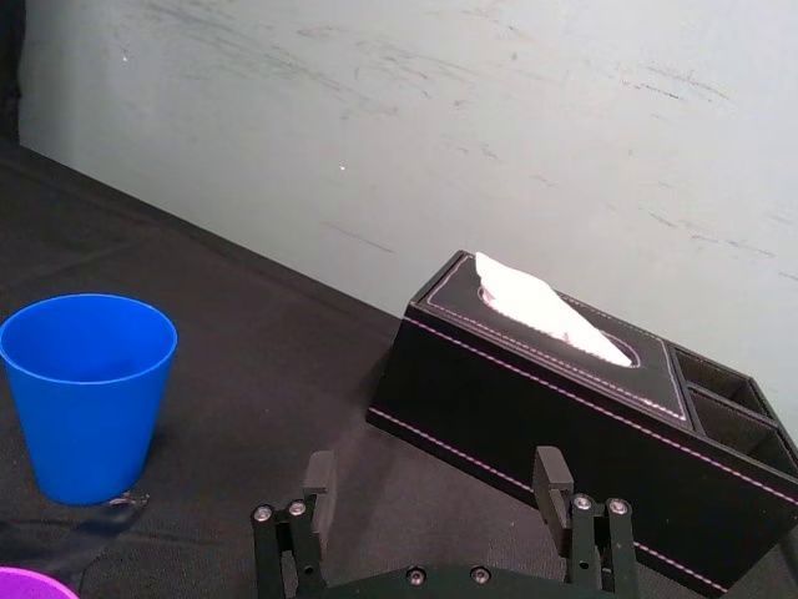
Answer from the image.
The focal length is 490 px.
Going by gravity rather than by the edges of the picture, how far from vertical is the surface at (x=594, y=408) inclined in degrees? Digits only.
3
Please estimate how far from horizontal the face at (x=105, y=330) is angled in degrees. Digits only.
81
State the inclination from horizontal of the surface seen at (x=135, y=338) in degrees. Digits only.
82
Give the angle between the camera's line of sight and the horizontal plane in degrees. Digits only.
27
